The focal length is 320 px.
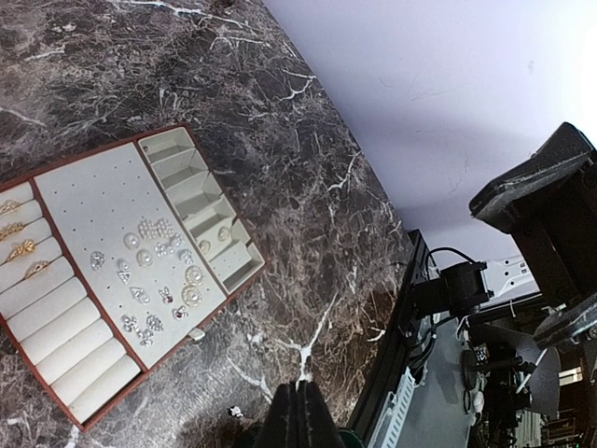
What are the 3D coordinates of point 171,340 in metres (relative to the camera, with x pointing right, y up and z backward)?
(-0.082, -0.079, -0.200)

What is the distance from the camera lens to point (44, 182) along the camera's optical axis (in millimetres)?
166

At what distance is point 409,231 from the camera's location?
2.352ft

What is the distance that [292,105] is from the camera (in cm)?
47.9

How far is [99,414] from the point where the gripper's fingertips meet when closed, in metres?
0.14

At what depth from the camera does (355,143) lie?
0.61 metres

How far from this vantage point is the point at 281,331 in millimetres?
307

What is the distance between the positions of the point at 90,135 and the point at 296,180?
0.850 ft

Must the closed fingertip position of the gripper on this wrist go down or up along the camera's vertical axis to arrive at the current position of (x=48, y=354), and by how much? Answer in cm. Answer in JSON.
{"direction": "down", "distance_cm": 2.1}

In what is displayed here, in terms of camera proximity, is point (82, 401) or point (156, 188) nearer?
point (82, 401)

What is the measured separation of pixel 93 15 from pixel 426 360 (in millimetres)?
715

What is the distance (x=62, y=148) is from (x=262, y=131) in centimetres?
25.0

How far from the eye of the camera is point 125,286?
0.625 feet

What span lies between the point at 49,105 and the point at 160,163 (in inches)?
4.45

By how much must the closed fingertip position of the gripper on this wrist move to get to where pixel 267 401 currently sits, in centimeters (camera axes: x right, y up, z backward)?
(-2.4, -10.8, -17.1)

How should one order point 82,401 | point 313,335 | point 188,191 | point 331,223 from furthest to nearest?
1. point 331,223
2. point 313,335
3. point 188,191
4. point 82,401

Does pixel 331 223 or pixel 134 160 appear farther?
pixel 331 223

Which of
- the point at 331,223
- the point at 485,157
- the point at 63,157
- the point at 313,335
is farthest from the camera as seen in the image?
the point at 485,157

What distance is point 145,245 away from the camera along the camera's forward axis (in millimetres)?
211

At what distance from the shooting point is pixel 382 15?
53.3 cm

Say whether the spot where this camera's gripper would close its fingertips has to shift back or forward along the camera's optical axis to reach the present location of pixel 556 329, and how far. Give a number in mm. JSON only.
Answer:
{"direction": "back", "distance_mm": 19}

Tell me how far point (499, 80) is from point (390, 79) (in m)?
0.23

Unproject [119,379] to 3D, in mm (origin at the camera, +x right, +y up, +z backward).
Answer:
(-107, -97, -165)

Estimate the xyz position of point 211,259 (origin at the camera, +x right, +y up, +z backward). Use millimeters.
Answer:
(-64, -27, -251)

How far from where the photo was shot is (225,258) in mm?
263

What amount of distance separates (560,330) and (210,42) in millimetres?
463

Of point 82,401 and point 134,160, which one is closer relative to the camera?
point 82,401
